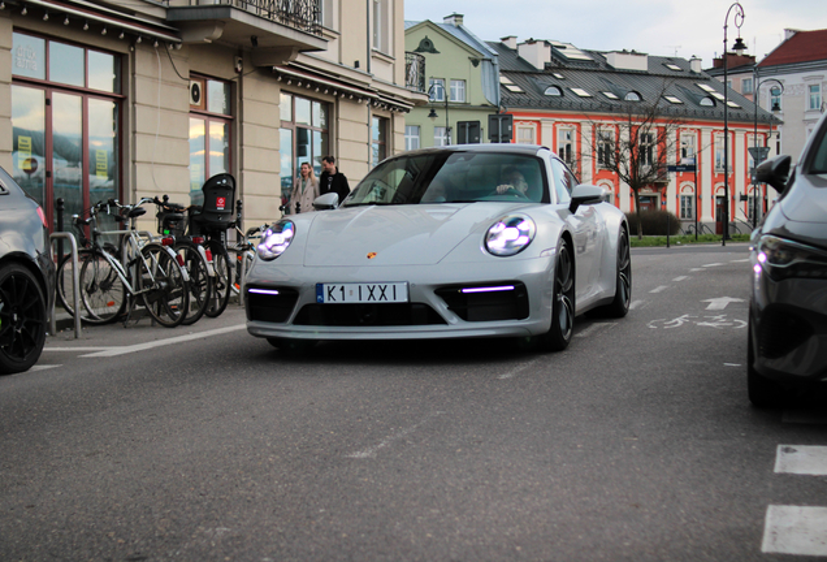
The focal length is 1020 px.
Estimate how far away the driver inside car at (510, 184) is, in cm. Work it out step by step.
Opposite edges: (496, 187), (528, 187)
Physical size ≈ 22.0 cm
Size in the image = 528 - 496 = 32 px
Depth = focal length × physical size / size in the image = 1020 × 22.0 / 32 = 701.2 cm
